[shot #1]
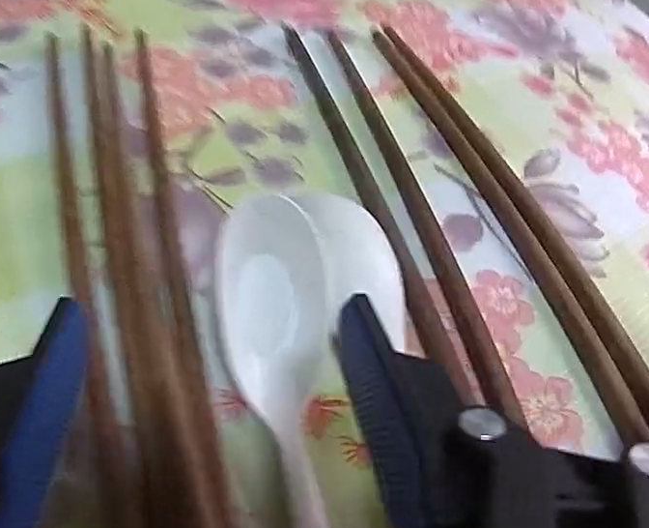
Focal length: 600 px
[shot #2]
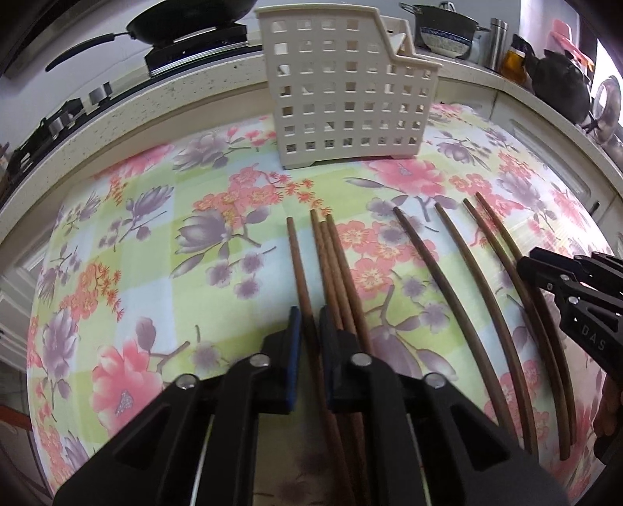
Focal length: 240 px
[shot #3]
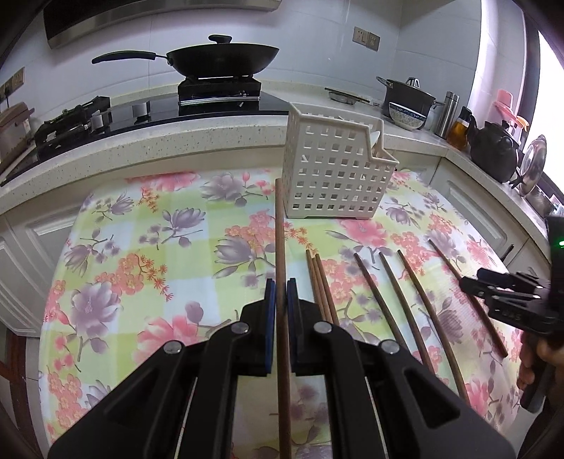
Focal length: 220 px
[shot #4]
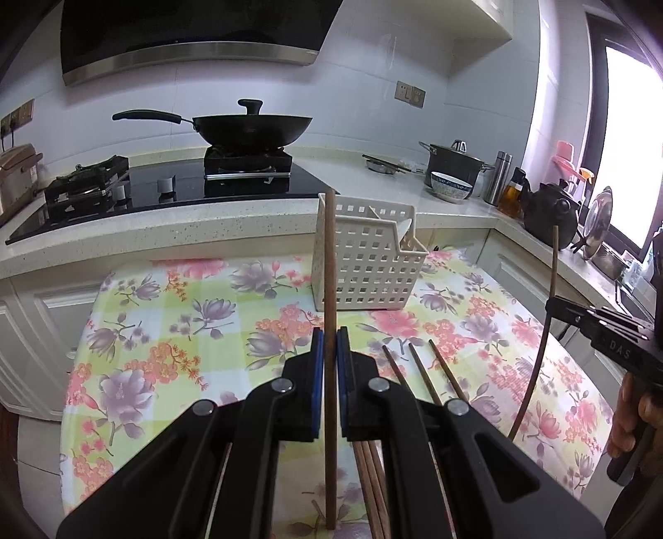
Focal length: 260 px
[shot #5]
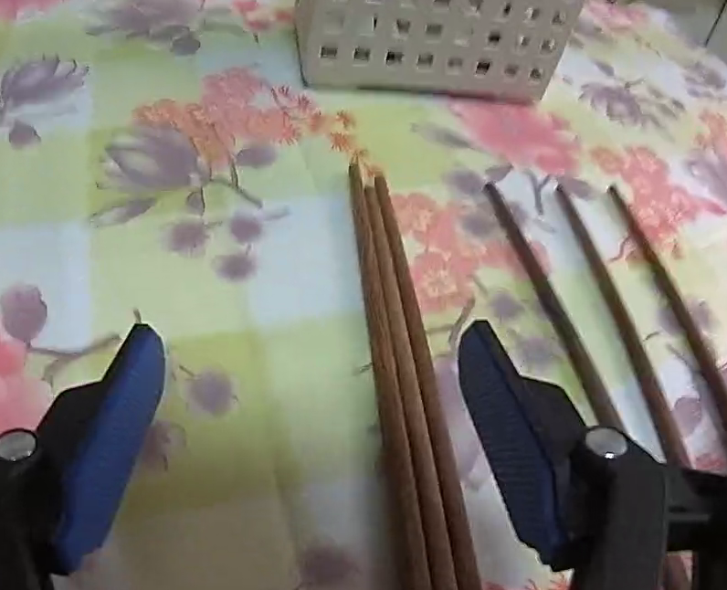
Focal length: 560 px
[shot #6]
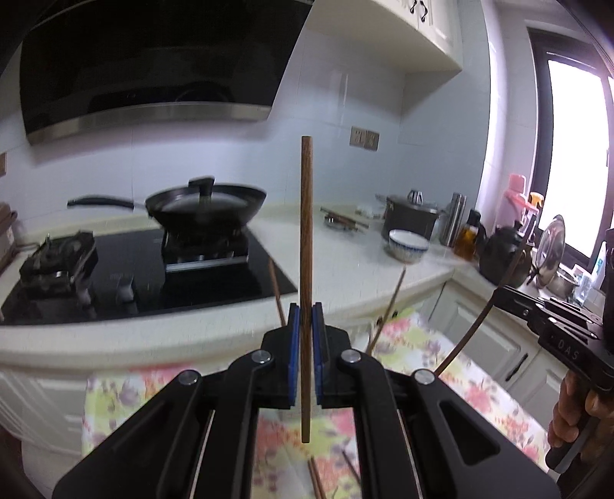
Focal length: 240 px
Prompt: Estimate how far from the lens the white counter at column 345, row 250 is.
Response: Roughly 71.2 cm

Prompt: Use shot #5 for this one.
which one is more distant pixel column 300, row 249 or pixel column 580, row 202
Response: Pixel column 580, row 202

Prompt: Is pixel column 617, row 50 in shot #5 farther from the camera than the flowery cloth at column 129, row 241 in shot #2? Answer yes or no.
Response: Yes

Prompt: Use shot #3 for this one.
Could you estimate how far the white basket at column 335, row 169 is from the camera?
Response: Roughly 25.8 cm

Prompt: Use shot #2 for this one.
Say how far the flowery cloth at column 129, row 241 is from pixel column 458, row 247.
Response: Roughly 27.7 cm

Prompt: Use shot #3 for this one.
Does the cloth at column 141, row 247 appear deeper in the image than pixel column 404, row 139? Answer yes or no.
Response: No

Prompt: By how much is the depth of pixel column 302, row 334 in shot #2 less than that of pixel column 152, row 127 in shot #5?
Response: 11.1 cm

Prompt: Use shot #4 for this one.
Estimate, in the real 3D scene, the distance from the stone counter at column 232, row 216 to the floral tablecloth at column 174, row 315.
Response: Roughly 17.2 cm

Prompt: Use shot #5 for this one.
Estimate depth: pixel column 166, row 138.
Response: Roughly 23.4 cm

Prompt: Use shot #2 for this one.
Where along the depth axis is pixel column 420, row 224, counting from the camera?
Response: Roughly 16.9 cm

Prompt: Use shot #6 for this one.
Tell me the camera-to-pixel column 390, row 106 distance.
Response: Roughly 98.4 cm

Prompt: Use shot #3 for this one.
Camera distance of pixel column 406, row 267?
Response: Roughly 26.1 cm

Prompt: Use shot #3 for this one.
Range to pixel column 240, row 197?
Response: Roughly 33.5 cm

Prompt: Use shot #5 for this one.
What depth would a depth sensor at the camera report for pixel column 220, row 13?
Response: Roughly 30.6 cm

